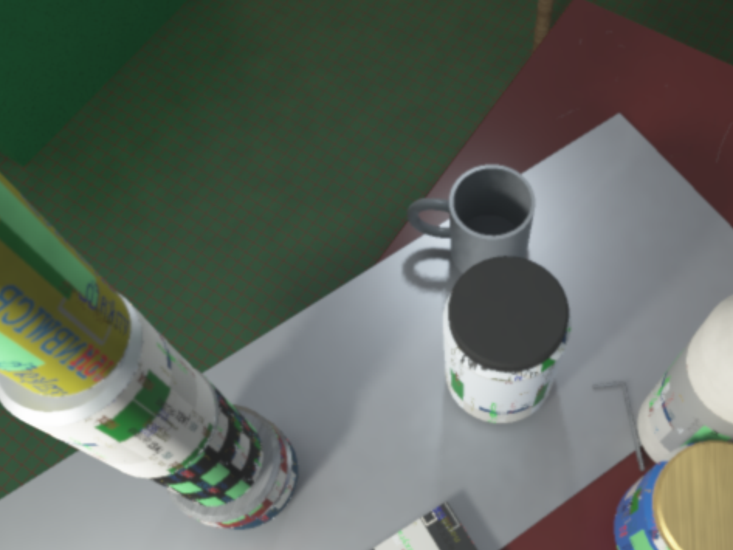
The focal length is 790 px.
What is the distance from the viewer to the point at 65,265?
0.289m

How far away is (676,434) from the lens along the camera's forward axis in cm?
53.4

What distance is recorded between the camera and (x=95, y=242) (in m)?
1.495

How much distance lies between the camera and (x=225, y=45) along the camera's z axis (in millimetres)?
1665

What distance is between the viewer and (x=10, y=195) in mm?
258

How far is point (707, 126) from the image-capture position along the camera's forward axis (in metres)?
0.729

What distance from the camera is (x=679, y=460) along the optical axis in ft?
1.566

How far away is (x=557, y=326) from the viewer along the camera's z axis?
51.5cm

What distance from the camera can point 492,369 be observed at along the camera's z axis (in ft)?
1.702
